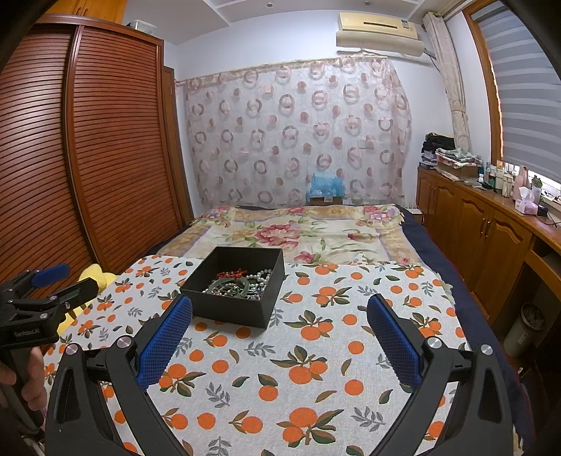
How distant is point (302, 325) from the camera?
28.0 cm

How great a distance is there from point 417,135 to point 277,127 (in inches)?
55.94

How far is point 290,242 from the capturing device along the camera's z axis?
43.55 inches

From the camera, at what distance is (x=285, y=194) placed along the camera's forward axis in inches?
86.59

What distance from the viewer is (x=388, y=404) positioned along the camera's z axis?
153 mm

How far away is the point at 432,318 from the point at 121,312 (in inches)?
20.77

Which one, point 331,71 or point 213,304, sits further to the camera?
point 331,71

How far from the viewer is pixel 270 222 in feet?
4.551

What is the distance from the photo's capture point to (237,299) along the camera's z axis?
0.262 m

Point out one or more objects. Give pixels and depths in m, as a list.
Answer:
- jewelry (242, 282): 0.343 m
- box (231, 312): 0.278 m

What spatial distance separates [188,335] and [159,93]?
145.2 cm

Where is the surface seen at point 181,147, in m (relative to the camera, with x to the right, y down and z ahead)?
(-1.059, -0.968, 2.035)

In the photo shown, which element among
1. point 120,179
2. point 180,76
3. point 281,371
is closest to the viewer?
point 281,371

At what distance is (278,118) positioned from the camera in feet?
6.146

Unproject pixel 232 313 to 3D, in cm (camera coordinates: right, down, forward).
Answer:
(-6.4, 10.4, 27.8)

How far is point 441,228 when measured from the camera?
4.715 feet

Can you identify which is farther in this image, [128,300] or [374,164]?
[374,164]

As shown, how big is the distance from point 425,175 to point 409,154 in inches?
10.74
